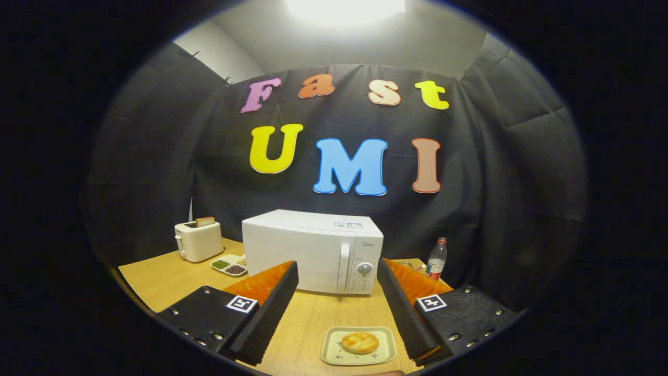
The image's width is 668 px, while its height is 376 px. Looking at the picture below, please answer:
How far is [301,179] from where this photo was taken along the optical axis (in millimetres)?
799

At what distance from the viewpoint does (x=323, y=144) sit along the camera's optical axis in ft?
2.59

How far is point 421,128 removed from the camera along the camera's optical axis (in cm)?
72.5

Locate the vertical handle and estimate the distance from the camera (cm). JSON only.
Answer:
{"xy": [343, 267], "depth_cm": 39.4}

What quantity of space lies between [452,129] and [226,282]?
1.25 meters

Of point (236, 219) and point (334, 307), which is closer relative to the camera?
point (334, 307)

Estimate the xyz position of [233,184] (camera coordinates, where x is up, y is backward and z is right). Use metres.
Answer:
(0.068, -0.827, -0.593)

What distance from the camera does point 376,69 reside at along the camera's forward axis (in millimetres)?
792

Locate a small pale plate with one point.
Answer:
[334, 352]

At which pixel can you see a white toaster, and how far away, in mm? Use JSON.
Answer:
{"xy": [199, 241], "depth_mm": 480}

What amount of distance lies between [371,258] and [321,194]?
17.94 inches

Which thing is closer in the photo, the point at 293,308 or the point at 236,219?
the point at 293,308

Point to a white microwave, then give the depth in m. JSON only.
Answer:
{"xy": [312, 249], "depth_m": 0.408}

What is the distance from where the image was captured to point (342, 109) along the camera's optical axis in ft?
2.59

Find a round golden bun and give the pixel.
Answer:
(360, 342)

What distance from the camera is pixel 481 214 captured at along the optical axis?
1.952ft

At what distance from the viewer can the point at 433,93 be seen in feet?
2.37

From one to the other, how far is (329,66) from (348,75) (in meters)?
0.20

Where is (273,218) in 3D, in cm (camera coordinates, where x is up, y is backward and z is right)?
(-8.5, -51.2, -20.9)

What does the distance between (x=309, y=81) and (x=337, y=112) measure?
1.226 ft

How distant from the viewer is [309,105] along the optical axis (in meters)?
0.82

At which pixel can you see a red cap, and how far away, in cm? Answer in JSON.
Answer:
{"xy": [442, 241], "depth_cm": 43.2}

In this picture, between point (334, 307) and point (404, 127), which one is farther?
point (404, 127)
